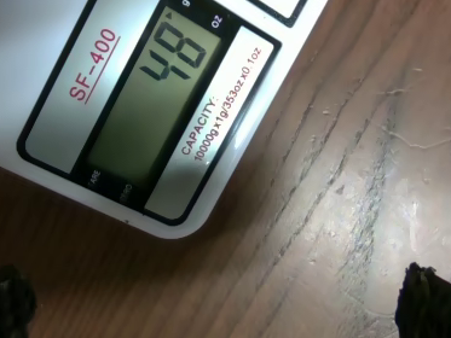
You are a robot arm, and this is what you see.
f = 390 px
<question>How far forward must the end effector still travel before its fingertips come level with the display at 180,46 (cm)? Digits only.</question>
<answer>5.2</answer>
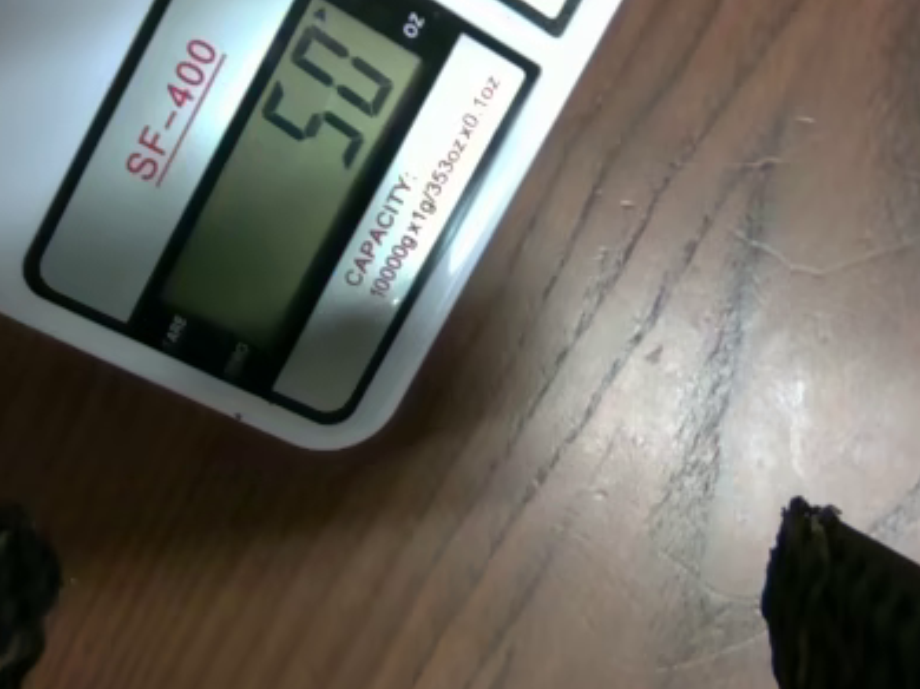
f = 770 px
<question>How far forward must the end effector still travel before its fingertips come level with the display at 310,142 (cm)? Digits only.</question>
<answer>4.8</answer>
